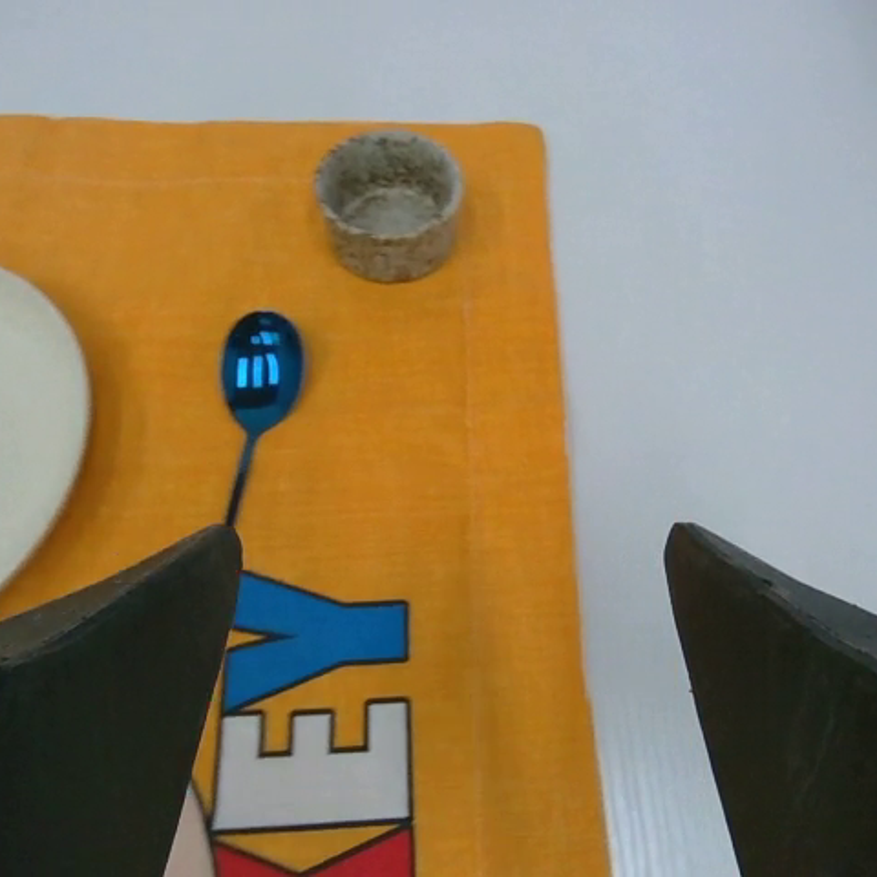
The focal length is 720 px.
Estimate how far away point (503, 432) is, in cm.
33.0
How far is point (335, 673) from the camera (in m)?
0.28
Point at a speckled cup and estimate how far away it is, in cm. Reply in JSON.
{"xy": [386, 183], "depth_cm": 38.3}
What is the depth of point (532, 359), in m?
0.35
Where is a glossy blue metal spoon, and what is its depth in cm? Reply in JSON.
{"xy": [264, 364], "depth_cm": 31.8}
